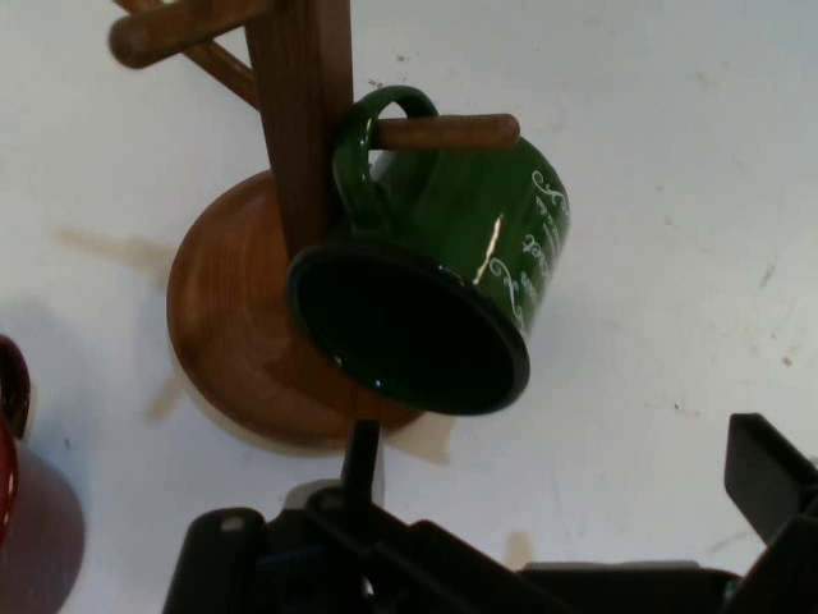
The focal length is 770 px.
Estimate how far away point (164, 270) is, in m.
0.387
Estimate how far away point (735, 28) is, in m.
0.474
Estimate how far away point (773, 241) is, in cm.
40.4
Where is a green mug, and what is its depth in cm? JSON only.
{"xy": [418, 297], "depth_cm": 30.2}
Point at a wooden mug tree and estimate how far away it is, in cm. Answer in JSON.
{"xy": [243, 352], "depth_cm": 35.7}
